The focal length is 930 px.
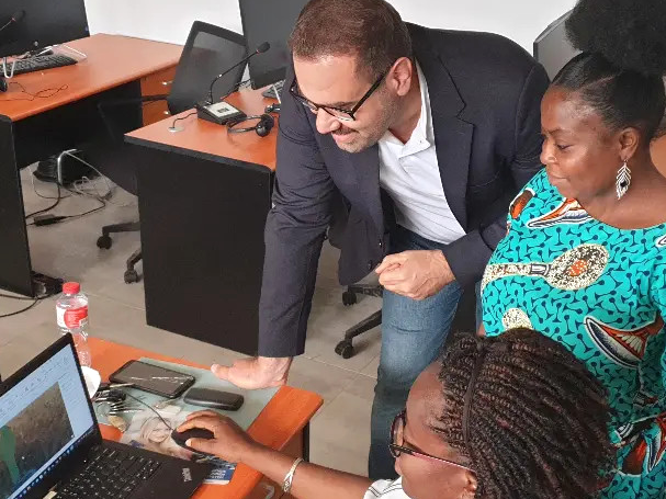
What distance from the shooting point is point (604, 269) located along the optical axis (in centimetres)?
148

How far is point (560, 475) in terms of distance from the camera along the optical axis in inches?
45.3

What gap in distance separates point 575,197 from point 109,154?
2965mm

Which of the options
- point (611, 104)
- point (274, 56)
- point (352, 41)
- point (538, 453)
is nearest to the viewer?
point (538, 453)

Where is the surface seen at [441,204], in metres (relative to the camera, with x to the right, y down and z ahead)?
(0.25, -0.10, 2.14)

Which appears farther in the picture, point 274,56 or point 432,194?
point 274,56

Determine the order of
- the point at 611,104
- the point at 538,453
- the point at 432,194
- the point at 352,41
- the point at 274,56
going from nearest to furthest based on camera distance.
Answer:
1. the point at 538,453
2. the point at 611,104
3. the point at 352,41
4. the point at 432,194
5. the point at 274,56

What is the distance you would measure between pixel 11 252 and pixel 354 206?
2.06m

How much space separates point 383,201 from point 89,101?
248cm

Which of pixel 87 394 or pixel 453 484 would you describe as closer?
pixel 453 484

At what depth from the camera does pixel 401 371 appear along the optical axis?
7.39 feet

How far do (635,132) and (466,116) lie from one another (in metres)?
0.58

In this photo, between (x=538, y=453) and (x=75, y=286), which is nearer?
(x=538, y=453)

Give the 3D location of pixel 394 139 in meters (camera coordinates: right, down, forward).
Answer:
(0.13, -0.24, 2.04)

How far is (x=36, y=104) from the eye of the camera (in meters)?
3.65

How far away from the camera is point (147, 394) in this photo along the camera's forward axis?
1.92 metres

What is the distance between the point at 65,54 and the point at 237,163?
156cm

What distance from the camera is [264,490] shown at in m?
1.84

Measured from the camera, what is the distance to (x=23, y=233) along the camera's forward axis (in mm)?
3716

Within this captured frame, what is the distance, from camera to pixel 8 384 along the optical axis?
58.7 inches

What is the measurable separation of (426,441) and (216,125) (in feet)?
8.24

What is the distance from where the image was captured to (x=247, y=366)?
1976 millimetres

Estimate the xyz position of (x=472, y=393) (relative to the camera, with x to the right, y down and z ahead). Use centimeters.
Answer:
(18, 18, 120)
